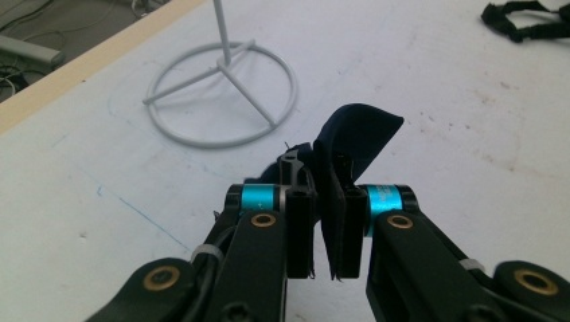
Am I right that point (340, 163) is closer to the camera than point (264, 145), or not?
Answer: yes
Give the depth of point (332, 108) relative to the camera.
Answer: 26.0 cm
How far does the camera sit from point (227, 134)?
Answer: 24.4 cm
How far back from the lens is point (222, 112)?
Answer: 25.8 cm
